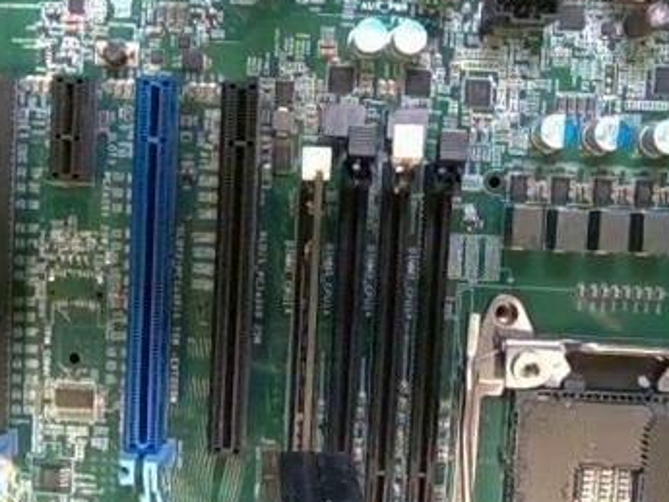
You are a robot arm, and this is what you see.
Tell me the distance from the camera to the spot at 474,101. Give it in inches. Roughly is fine. Format: JSON
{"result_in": 7}
Camera distance of the spot at 530,247? Give it in inches. Roughly is fine. Format: JSON
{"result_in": 7}
What is the depth value of the spot at 241,421? Give it in inches. Roughly is fine. Format: JSON
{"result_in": 7}
camera to the spot at 499,483 distance pls
Give it in inches. Roughly is fine. Format: JSON
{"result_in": 8}
Distance between the spot at 64,314 and the spot at 241,421 please
Give it in inches. Roughly is fine. Format: JSON
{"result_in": 2}
how far away is the spot at 64,314 from the camera in this shot
Give it in inches. Roughly is fine. Format: JSON
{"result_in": 7}
